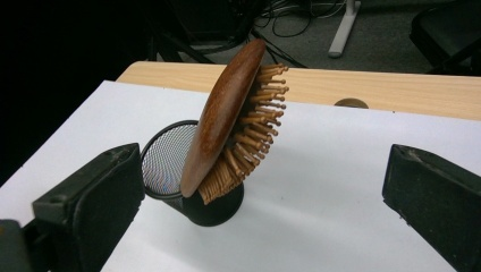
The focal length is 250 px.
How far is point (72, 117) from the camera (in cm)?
52.9
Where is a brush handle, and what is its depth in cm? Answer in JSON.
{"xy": [227, 95], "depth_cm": 11.4}
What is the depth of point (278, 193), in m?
0.291
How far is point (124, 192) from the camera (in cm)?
7.3
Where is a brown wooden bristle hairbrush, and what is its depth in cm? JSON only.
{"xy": [225, 124], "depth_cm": 11.5}
